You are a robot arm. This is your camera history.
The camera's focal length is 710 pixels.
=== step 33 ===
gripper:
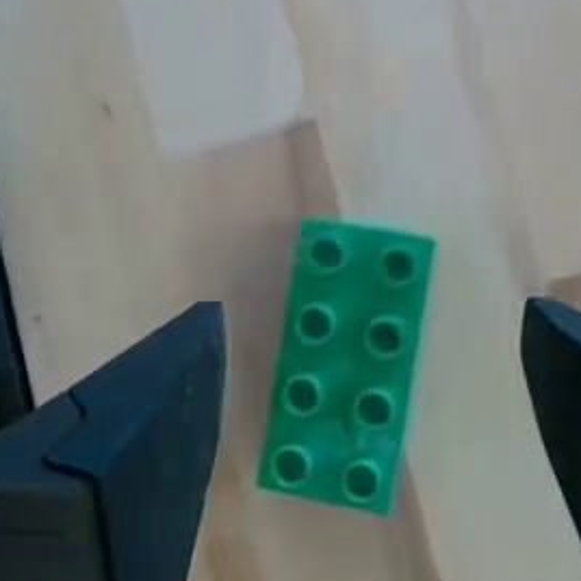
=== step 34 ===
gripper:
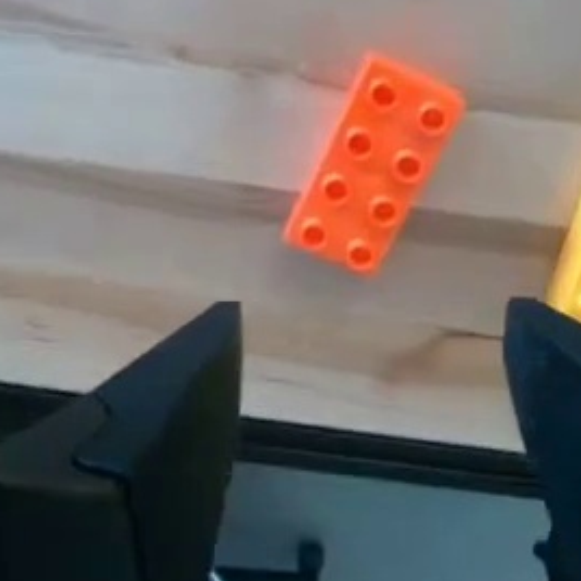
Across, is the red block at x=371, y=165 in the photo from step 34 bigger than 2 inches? No
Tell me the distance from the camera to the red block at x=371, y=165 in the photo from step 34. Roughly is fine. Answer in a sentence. The red block at x=371, y=165 in the photo from step 34 has a depth from the camera of 8 inches.
